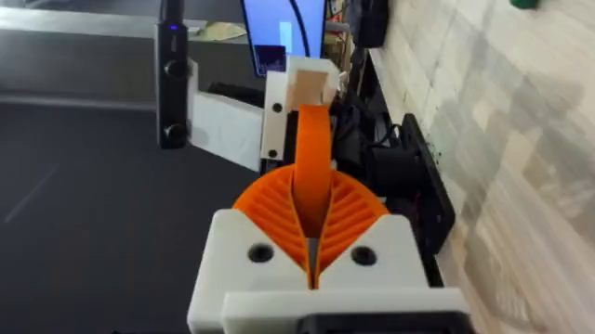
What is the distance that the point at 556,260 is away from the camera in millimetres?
210

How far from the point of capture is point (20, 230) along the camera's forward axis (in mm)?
2227

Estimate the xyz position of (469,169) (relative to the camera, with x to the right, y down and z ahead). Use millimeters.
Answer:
(160, 7, 324)

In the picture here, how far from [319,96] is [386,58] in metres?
0.482

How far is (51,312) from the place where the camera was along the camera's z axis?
72.56 inches

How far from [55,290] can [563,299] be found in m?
2.418

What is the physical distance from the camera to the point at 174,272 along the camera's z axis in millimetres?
2022

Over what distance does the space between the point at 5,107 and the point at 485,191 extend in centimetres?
415.8

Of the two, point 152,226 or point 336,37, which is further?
point 152,226

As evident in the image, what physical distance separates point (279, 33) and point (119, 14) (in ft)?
8.367

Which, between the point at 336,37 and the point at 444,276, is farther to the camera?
the point at 336,37

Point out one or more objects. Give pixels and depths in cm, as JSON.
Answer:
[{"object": "holder", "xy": [307, 83], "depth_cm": 22.9}]

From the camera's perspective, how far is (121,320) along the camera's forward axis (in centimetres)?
181.1

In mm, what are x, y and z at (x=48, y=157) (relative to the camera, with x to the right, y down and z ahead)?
(-2034, -38, 2728)

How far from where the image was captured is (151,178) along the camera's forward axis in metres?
2.574

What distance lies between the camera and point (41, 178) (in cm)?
256.4

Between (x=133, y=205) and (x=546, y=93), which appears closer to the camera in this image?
(x=546, y=93)

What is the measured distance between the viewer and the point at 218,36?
2.818 meters
